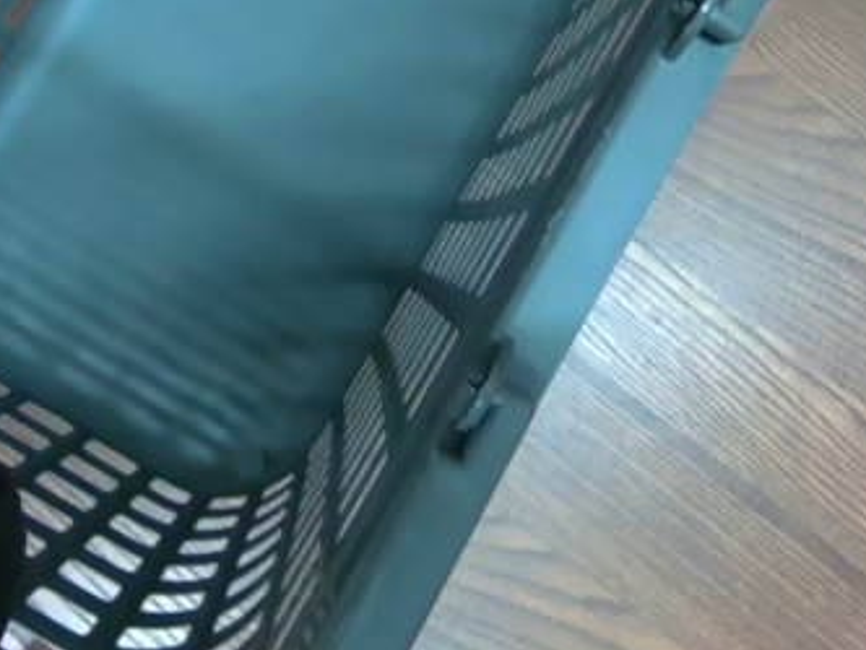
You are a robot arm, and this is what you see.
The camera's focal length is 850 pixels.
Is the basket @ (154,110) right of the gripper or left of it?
left

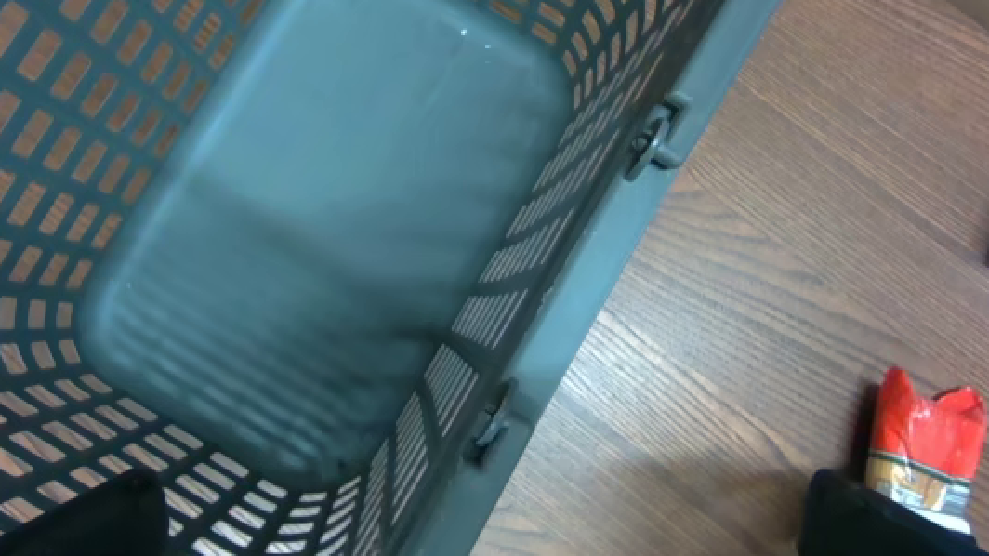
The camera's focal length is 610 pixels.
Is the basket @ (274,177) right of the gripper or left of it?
left

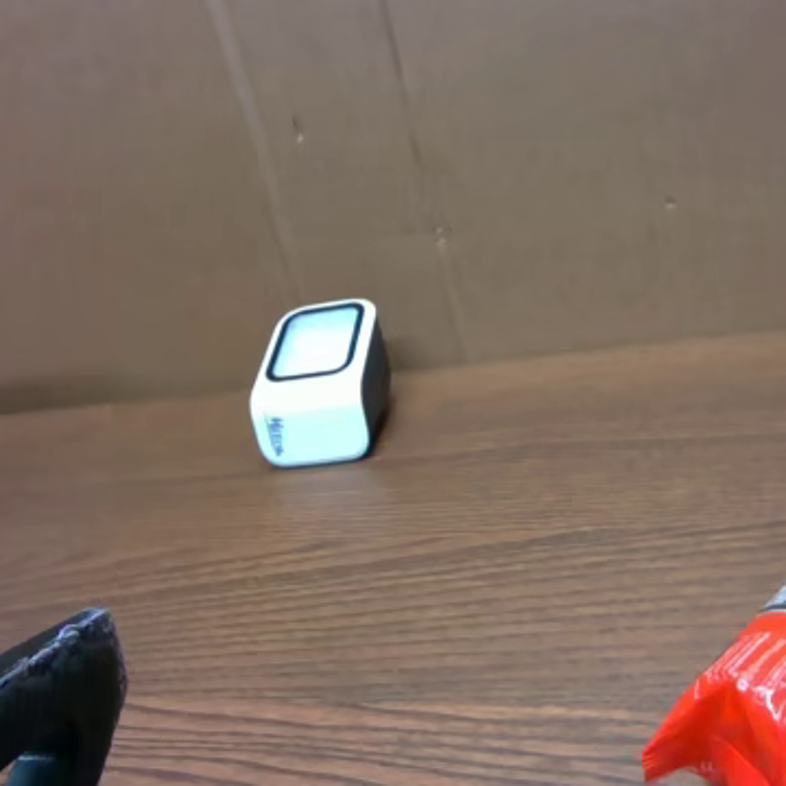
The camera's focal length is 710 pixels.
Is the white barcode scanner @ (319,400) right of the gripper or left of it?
left

